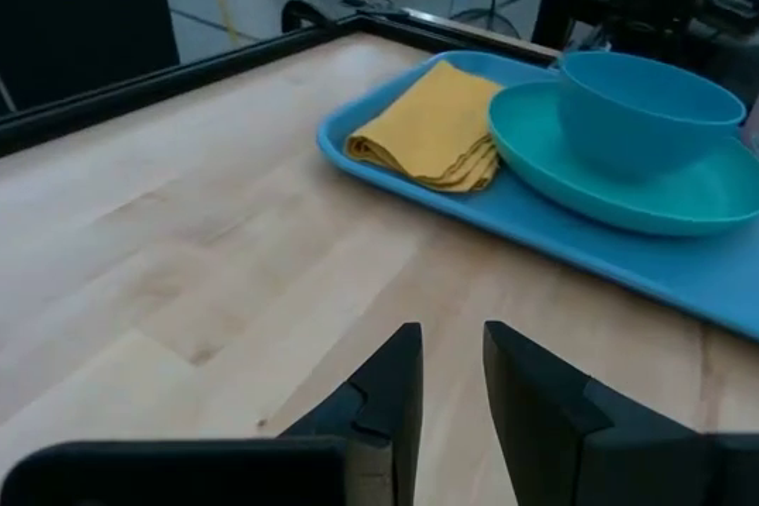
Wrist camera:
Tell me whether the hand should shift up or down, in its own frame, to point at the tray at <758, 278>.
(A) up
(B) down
B
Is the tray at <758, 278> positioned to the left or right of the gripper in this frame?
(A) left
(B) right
B
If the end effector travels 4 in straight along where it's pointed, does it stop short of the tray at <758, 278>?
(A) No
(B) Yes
B
